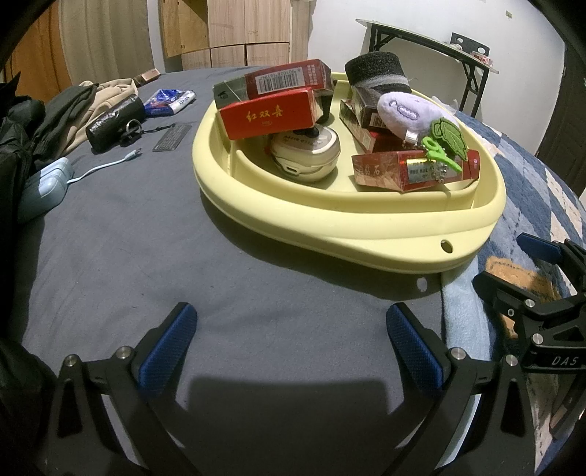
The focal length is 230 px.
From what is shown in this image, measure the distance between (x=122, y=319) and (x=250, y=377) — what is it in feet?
0.261

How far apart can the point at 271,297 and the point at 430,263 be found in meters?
0.077

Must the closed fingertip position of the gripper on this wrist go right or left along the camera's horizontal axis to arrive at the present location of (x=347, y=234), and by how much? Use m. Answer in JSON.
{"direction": "right", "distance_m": 0.023}

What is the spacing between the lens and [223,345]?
0.306ft

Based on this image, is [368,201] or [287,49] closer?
[368,201]

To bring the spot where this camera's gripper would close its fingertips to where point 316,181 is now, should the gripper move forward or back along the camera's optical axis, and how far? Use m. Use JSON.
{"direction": "forward", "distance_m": 0.022}

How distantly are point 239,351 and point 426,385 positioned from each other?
0.081 m

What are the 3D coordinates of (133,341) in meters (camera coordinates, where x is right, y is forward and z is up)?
(-0.083, 0.089, -0.053)

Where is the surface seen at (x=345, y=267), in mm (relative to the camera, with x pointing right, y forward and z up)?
(30, 118, -14)

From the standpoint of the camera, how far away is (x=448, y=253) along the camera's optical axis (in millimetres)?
87

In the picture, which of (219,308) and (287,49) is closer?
(219,308)

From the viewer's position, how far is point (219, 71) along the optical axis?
1.141ft

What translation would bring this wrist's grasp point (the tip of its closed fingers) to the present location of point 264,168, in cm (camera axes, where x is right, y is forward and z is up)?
(-1.7, 1.1, 8.2)

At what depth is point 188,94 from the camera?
24.3 cm

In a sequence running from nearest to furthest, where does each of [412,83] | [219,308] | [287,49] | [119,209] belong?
[219,308] < [119,209] < [287,49] < [412,83]

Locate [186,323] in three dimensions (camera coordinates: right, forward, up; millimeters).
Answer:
(-48, 90, -38)

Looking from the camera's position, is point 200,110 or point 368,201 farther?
point 200,110

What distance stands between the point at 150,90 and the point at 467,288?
1.825 ft

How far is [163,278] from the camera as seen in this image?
111 millimetres

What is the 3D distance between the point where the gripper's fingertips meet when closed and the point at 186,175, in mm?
123

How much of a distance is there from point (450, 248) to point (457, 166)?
5.0 cm

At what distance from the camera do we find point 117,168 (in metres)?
0.172

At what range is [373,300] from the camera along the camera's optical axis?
10.8cm

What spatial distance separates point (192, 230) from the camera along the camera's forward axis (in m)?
0.130

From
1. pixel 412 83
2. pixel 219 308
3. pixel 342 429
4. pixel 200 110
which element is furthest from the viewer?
pixel 412 83

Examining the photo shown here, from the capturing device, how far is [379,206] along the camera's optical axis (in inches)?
4.31

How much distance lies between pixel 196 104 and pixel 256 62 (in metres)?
1.623
